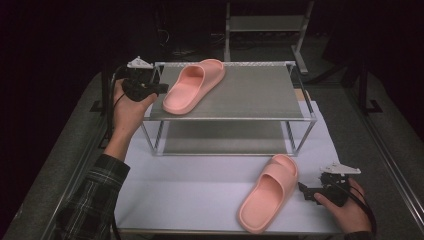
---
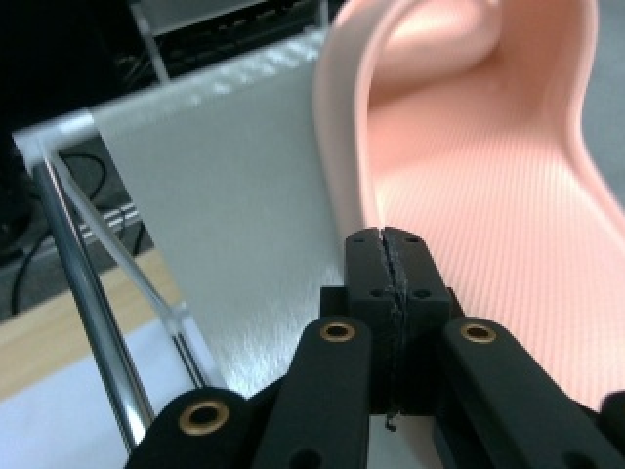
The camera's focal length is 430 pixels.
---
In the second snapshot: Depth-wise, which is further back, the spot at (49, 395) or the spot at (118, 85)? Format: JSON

{"result": "spot at (118, 85)"}

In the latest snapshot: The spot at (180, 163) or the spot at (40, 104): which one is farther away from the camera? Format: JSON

{"result": "spot at (40, 104)"}

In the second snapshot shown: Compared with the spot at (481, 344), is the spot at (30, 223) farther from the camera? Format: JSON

{"result": true}

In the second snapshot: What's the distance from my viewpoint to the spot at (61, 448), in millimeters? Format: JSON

{"result_mm": 311}

